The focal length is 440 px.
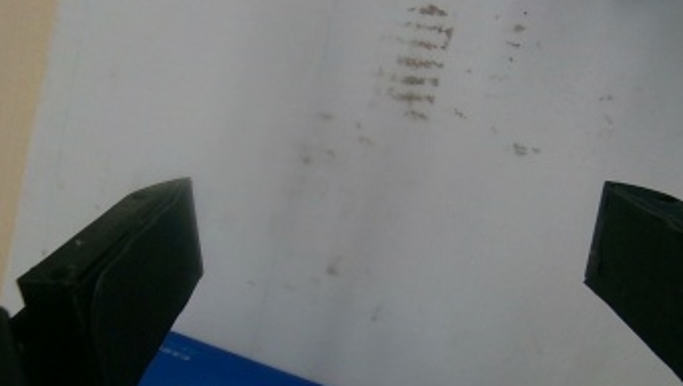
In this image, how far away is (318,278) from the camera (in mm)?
298

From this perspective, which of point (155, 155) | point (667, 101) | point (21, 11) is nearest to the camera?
point (667, 101)

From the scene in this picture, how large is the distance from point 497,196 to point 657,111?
0.349 ft

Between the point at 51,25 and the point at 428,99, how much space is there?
0.28 metres

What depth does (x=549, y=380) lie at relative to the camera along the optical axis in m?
0.28

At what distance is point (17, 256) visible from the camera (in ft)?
1.11

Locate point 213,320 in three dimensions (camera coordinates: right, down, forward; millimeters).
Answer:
(-91, 91, 313)

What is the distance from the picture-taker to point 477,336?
283 millimetres

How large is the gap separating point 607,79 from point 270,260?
0.801ft

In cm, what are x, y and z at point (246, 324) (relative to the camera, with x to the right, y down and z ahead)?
(-6.7, 9.2, 30.9)

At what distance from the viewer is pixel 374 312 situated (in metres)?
0.29

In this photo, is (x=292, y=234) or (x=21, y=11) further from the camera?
(x=21, y=11)

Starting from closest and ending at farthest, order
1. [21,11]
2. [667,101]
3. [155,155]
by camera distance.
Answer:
[667,101] < [155,155] < [21,11]

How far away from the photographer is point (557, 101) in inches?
10.41

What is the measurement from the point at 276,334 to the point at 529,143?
21.1 centimetres

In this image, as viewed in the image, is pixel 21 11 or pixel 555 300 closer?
pixel 555 300

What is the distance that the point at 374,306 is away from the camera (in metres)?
0.29

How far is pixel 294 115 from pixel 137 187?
127 millimetres

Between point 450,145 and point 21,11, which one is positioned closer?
point 450,145

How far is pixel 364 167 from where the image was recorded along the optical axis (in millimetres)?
287

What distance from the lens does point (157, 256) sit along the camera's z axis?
0.08 m

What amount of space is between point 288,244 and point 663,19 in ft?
0.89

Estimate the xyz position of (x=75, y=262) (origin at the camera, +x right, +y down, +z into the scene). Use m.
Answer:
(-0.039, 0.010, 0.065)
